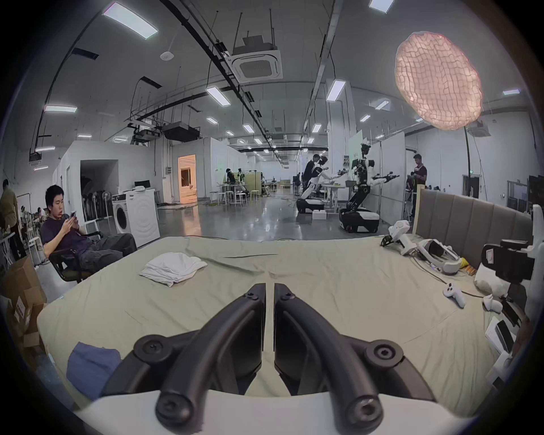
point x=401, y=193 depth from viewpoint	218 centimetres
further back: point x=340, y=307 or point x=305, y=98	point x=305, y=98
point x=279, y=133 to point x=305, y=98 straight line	207 centimetres
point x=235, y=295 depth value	49 centimetres
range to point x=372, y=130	559 centimetres
